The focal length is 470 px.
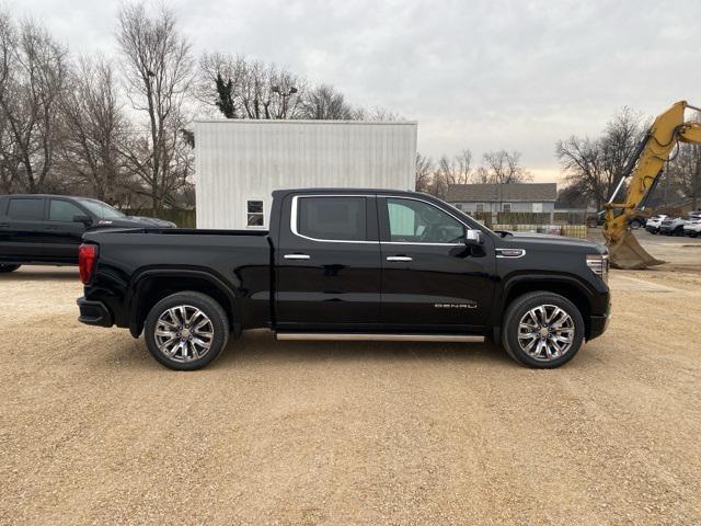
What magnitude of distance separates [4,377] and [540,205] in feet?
240

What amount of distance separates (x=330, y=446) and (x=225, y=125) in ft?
55.8

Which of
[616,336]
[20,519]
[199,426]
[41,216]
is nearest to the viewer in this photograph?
[20,519]

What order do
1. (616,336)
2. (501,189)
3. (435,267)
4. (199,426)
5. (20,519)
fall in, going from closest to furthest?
(20,519)
(199,426)
(435,267)
(616,336)
(501,189)

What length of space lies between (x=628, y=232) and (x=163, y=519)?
1497 centimetres

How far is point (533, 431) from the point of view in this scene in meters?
3.46

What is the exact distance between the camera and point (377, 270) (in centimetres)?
473

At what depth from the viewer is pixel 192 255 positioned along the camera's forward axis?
15.3 feet

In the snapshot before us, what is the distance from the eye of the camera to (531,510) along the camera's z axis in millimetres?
2572

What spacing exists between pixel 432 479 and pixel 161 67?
38.2 metres

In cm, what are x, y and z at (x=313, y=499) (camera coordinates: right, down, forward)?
(-21, 132, 265)

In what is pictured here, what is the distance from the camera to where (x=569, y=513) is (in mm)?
2543

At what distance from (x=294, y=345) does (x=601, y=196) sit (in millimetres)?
69803

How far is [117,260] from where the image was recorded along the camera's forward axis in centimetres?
469

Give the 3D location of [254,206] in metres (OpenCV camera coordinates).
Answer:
(-3.77, -2.22, 18.62)

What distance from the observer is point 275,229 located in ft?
15.8

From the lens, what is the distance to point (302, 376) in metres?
4.57

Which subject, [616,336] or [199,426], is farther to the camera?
[616,336]

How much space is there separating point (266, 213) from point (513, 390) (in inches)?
605

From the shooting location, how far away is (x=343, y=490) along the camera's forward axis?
274cm

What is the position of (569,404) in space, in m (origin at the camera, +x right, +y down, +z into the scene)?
(1.82, 1.18, 3.93)

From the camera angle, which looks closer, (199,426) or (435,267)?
(199,426)

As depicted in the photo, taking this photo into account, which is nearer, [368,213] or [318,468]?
[318,468]
